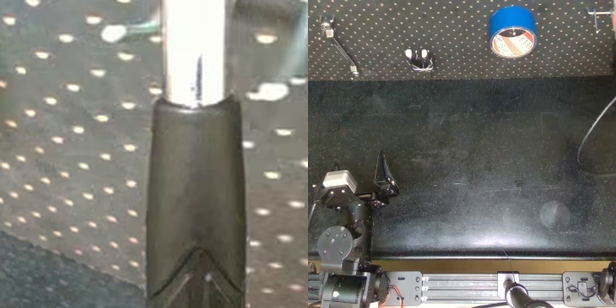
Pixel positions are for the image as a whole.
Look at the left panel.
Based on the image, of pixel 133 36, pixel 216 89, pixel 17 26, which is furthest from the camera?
pixel 17 26

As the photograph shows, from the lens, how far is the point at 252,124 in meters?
0.213

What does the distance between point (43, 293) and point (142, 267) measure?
6.8cm

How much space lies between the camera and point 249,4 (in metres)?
0.178

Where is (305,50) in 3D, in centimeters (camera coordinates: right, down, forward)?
(5.0, -3.4, 18.0)

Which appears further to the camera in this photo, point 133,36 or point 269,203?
point 269,203

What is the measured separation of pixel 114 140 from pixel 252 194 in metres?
0.067

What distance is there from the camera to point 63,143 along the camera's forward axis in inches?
10.92

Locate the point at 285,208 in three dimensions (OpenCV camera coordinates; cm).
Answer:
(5.7, 2.4, 24.0)

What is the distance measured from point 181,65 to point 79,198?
0.238 meters

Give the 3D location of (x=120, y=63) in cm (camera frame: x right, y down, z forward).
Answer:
(-1.3, -3.5, 22.2)

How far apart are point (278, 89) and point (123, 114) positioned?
74 millimetres

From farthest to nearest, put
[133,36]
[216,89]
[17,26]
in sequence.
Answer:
[17,26]
[133,36]
[216,89]

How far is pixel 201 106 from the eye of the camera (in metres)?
0.076

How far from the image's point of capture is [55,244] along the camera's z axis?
360 millimetres

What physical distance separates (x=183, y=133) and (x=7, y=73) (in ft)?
0.647

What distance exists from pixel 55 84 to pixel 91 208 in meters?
0.088

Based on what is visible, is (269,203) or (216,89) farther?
(269,203)

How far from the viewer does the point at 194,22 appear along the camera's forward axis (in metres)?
0.073

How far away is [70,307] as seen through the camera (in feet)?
1.136

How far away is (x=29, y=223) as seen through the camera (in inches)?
14.00

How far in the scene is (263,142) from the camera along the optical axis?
217mm
